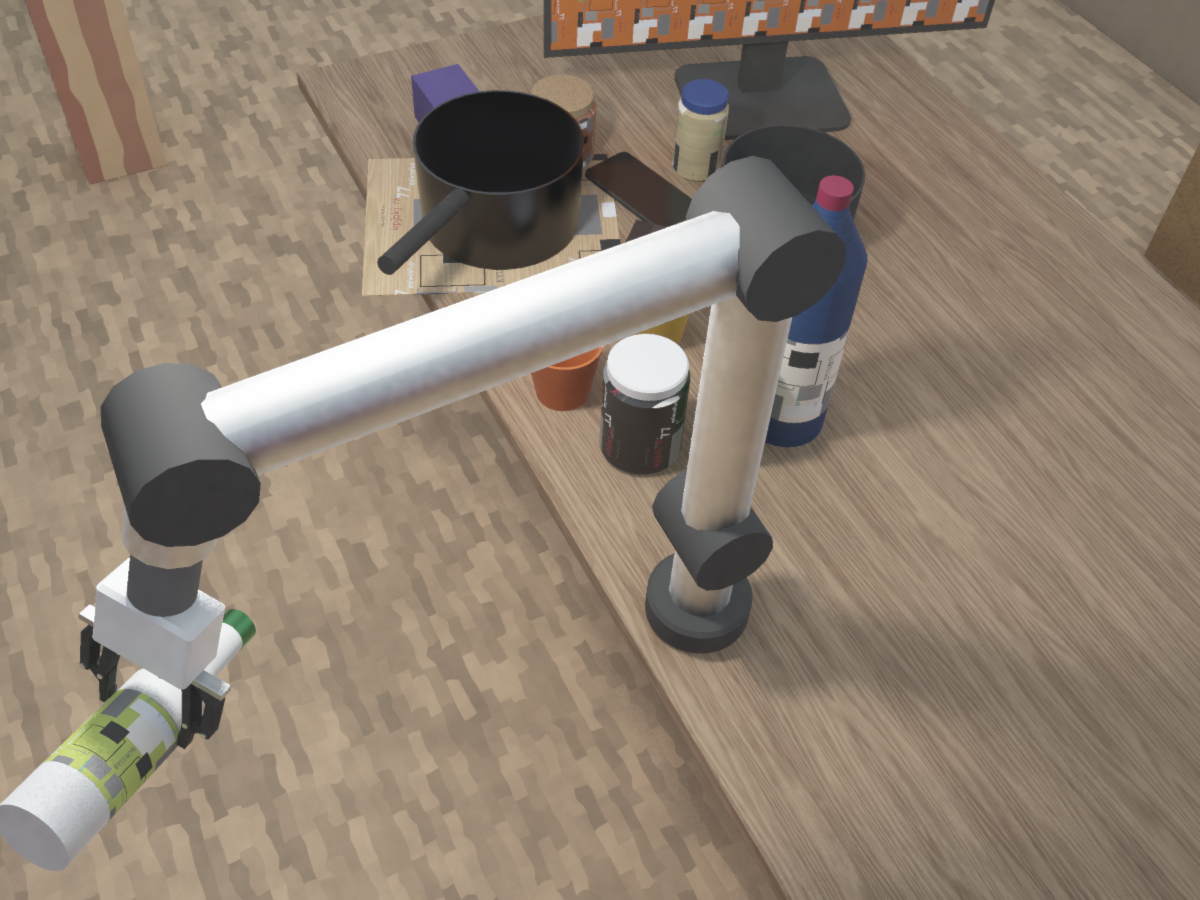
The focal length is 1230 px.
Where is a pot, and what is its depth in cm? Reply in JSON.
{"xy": [495, 161], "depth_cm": 157.8}
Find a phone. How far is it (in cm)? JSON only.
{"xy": [640, 190], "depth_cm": 156.0}
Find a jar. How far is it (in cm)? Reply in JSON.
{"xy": [644, 404], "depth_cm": 119.2}
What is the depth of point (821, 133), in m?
1.51
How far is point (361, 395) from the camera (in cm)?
73.7
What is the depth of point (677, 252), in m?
0.78
